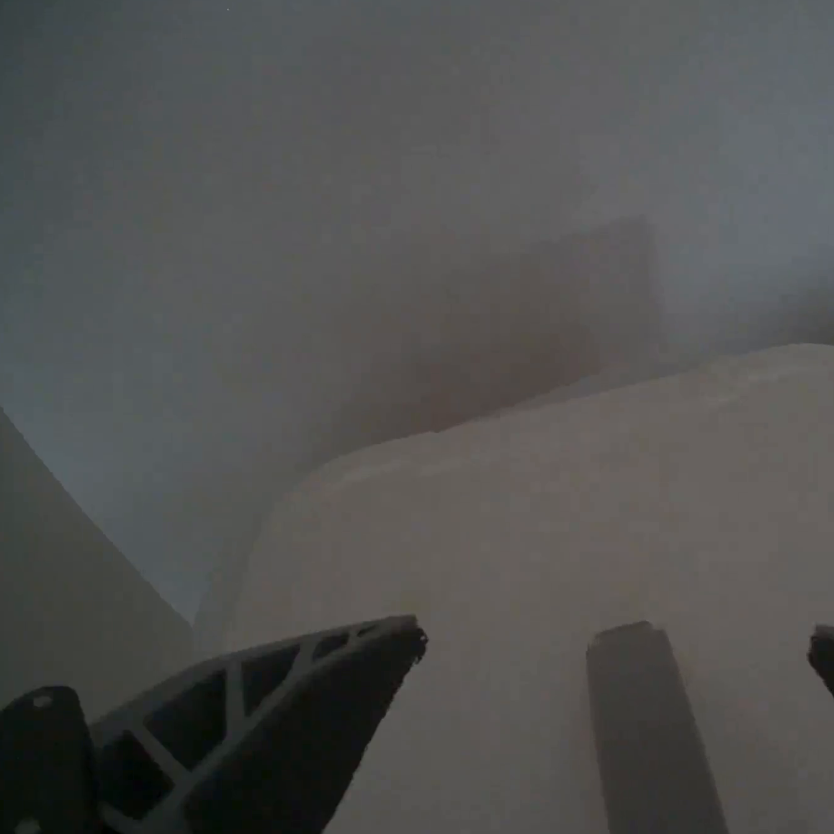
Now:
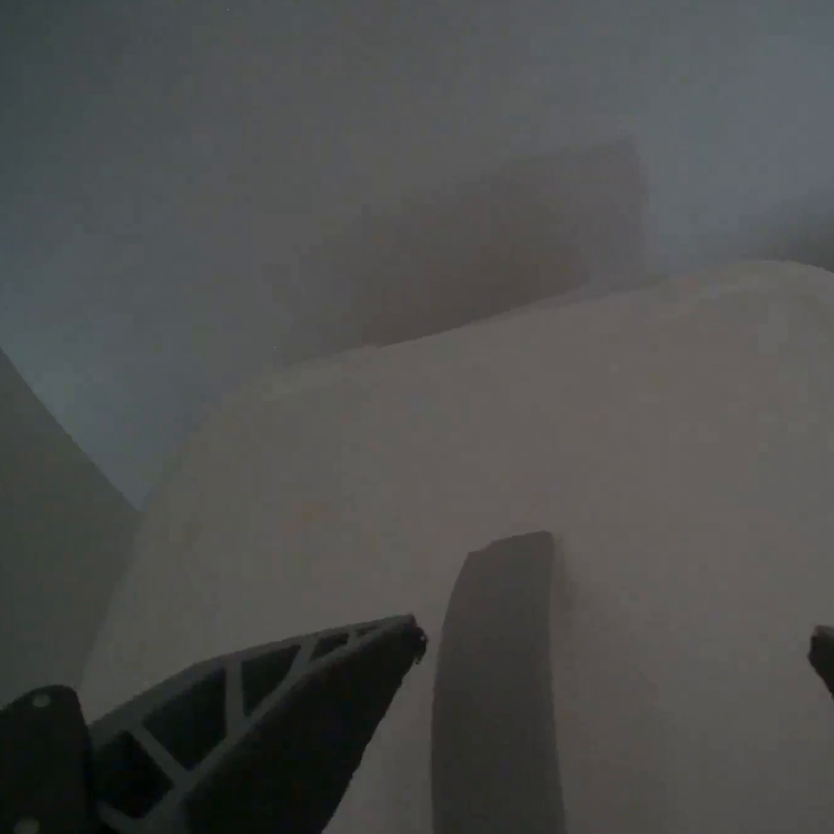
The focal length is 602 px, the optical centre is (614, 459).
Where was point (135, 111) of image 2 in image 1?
[167, 194]
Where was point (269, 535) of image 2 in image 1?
hidden
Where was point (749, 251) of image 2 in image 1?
[758, 320]
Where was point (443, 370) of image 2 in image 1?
[511, 457]
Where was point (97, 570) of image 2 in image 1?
[121, 654]
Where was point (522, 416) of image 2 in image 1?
[599, 502]
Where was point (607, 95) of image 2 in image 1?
[628, 182]
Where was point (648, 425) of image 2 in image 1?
[723, 508]
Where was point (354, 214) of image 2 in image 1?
[387, 297]
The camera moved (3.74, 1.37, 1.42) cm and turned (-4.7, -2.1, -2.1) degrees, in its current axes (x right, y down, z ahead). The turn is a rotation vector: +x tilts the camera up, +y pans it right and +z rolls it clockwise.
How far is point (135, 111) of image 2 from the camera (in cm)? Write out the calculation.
In image 1: (167, 194)
Lens distortion: too large to triangulate
Estimated depth ≈ 30.6 cm
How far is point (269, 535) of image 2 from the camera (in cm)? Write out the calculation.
In image 1: hidden, so can't triangulate
Estimated depth ≈ 20.2 cm
